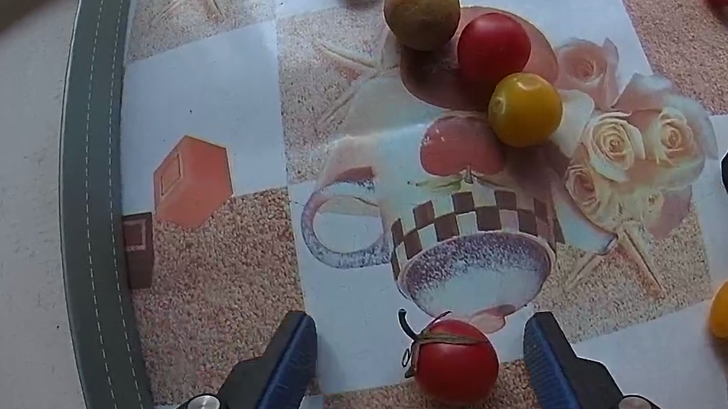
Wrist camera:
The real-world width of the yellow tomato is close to 0.021 metres.
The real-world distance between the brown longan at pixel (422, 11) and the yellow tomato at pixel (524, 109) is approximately 0.042 metres.
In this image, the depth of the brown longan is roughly 0.124 metres.
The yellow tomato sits 0.120 metres from the camera.
